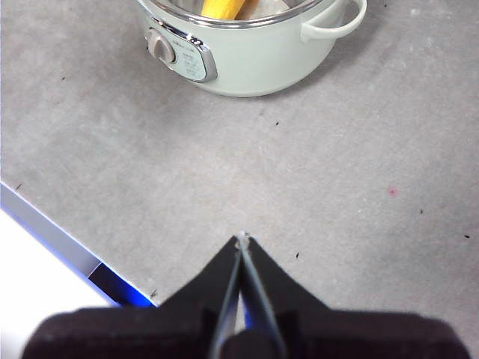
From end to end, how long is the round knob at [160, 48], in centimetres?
approximately 4 cm

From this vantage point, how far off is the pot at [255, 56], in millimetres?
approximately 350 mm

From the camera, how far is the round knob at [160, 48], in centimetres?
approximately 37 cm

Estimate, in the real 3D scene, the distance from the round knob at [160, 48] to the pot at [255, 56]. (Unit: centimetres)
approximately 10 cm

